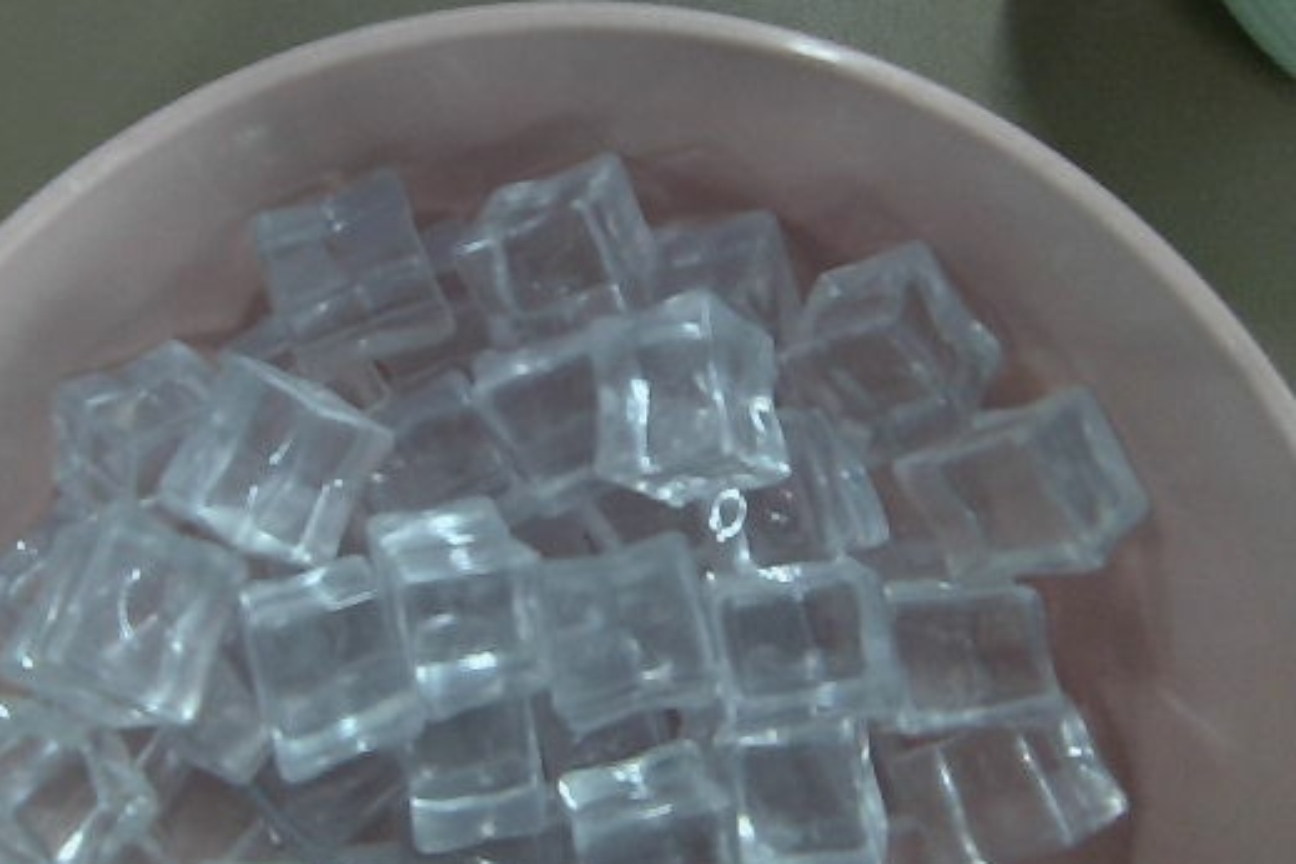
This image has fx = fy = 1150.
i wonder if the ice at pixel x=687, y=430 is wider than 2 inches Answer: No.
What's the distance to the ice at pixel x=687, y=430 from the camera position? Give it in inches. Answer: 6.3
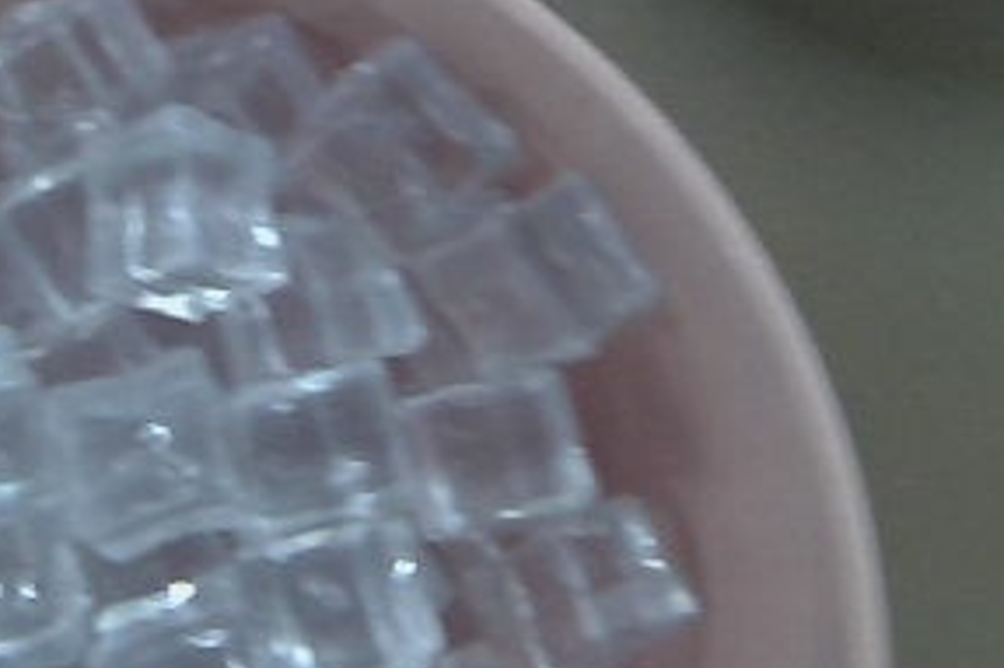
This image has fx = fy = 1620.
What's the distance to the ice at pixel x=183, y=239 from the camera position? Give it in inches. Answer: 8.8
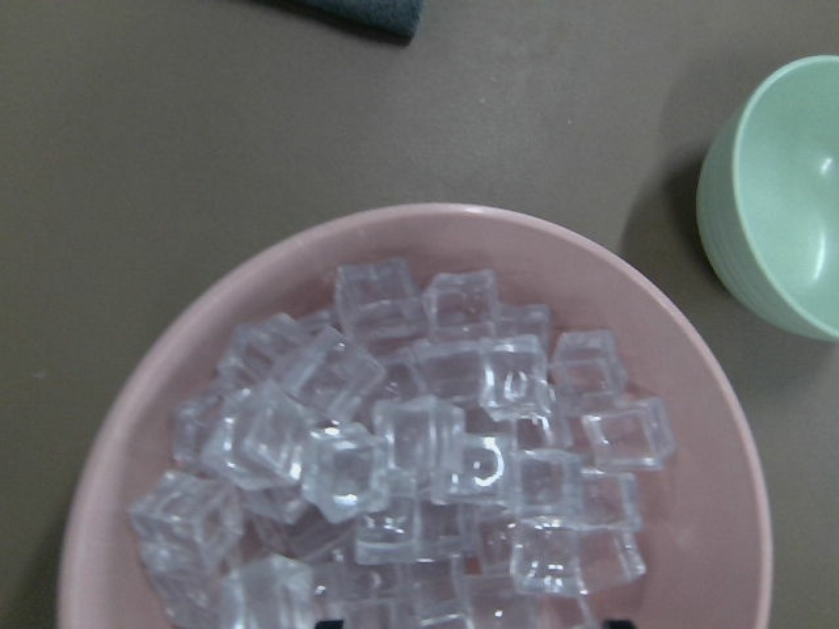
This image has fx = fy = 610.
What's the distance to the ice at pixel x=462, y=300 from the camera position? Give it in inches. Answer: 8.3
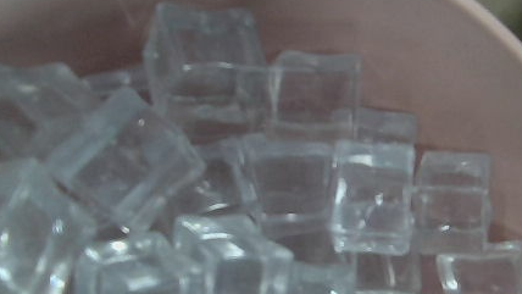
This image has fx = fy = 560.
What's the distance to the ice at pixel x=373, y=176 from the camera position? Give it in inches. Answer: 5.7
